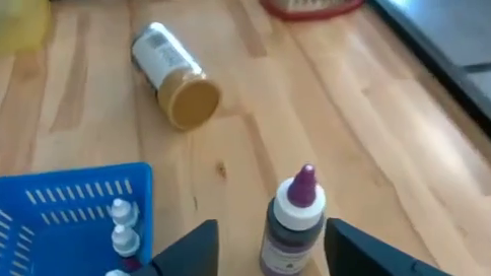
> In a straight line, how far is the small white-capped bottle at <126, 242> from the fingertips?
about 145 mm
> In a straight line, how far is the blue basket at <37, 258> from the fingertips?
about 227 mm
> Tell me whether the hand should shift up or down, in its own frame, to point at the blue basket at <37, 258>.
down
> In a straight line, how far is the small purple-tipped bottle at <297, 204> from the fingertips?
about 68 mm
